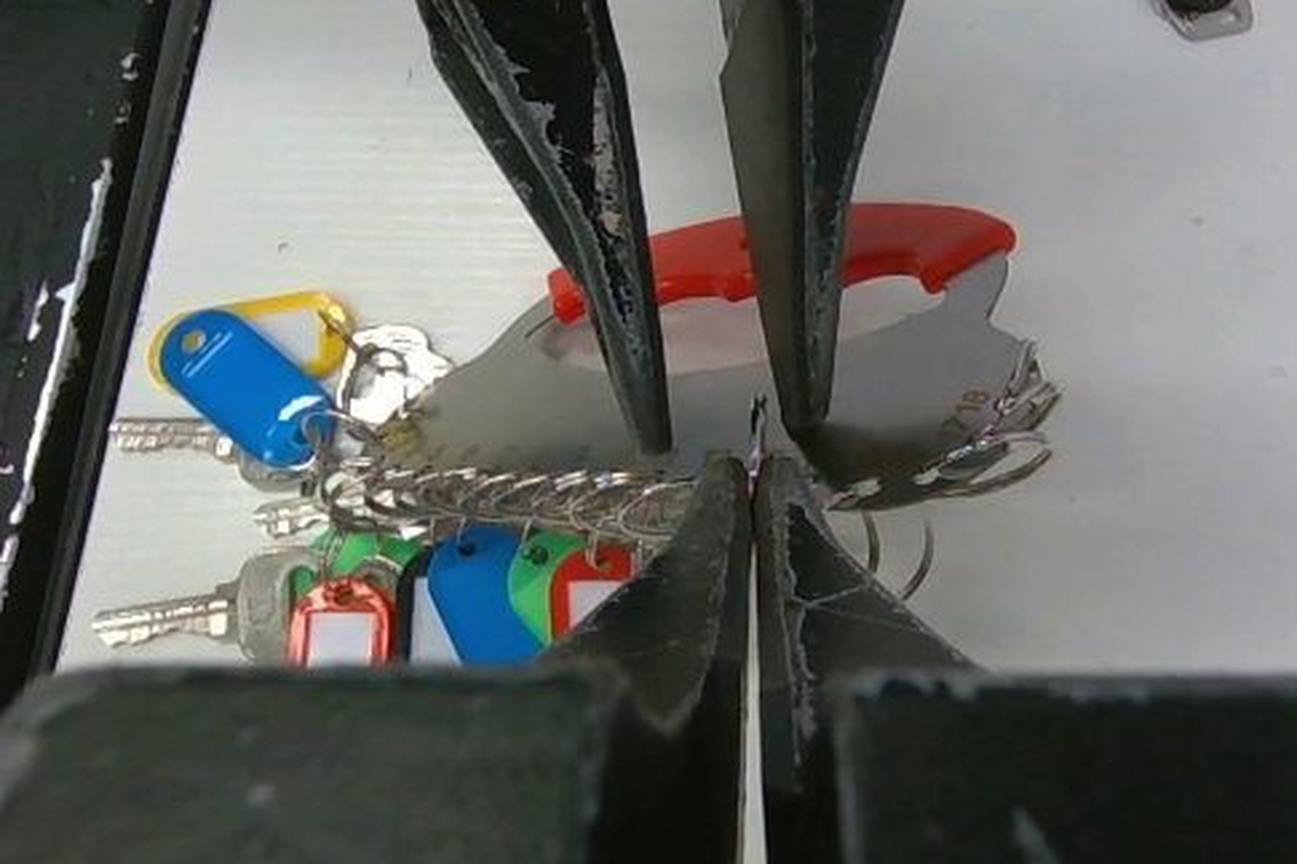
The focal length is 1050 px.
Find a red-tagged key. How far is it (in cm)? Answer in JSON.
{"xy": [346, 621], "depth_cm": 22.5}
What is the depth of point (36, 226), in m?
0.261
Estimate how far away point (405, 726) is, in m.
0.033
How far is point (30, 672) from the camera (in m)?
0.224
